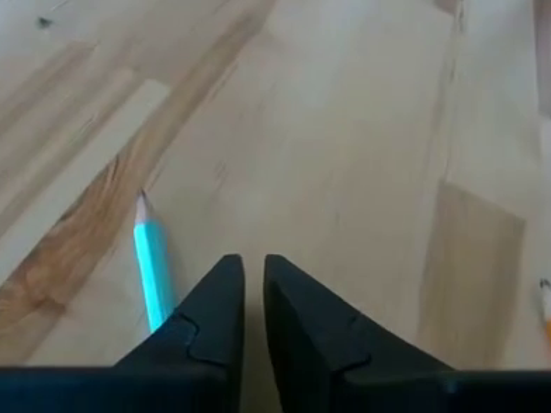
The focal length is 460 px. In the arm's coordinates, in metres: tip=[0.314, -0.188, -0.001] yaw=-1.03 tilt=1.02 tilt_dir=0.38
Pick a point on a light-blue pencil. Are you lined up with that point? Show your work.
Light-blue pencil: at (148, 260)
Going straight down, the gripper lands at: (250, 288)
Gap right in the image ≈ -0.026 m
Gap up in the image ≈ 0.003 m
Image right, in the arm's axes = (cos(yaw), sin(yaw)) = (cos(-1.03), sin(-1.03)) = (0.515, -0.857)
Image up, in the arm's axes = (-sin(yaw), cos(yaw)) = (0.857, 0.515)
Move = gap right * image right + gap up * image up = -0.026 * (0.515, -0.857) + 0.003 * (0.857, 0.515) = (-0.011, 0.024) m
New position = tip + move = (0.314, -0.188) + (-0.011, 0.024) = (0.303, -0.164) m
Length of the move = sqrt((-0.011)^2 + 0.024^2) = 0.026 m
Lined up (within 0.02 m)? 0.026 >= 0.02, so no
